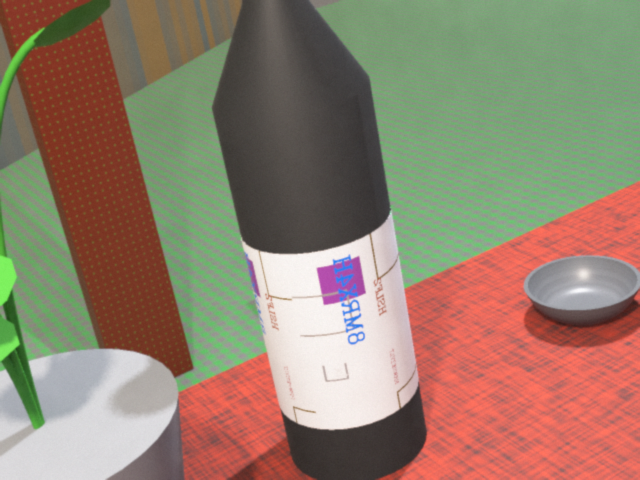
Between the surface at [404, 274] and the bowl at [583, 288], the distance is 181 centimetres.
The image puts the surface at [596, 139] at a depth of 318 centimetres.
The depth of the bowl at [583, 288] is 79 centimetres.
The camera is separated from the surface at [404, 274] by 260 centimetres.
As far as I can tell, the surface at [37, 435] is 51 centimetres from the camera.
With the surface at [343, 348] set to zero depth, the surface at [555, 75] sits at 321 centimetres.
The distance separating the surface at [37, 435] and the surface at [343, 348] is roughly 18 centimetres.
